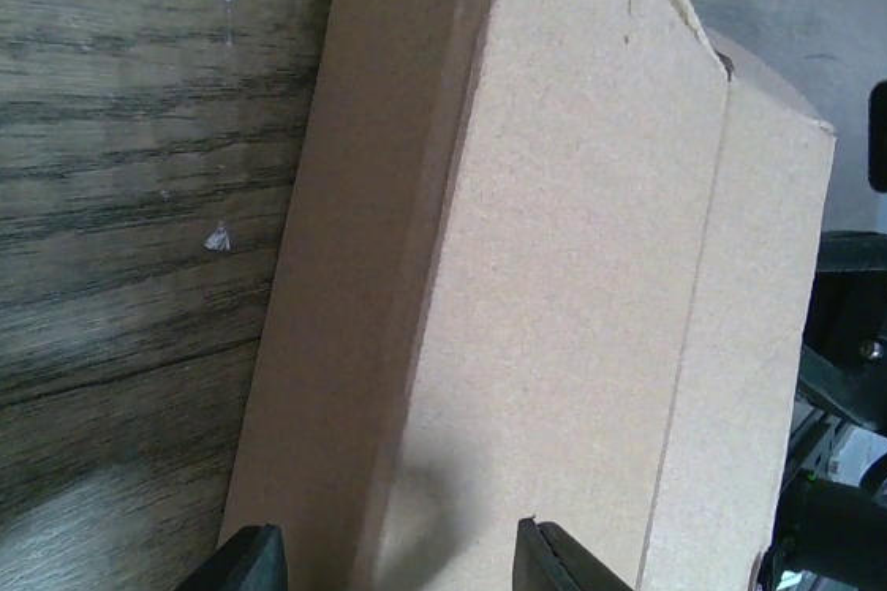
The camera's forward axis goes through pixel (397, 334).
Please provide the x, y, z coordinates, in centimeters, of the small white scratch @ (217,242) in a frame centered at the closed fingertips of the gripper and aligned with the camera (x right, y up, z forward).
(-3.6, 5.3, 2.8)
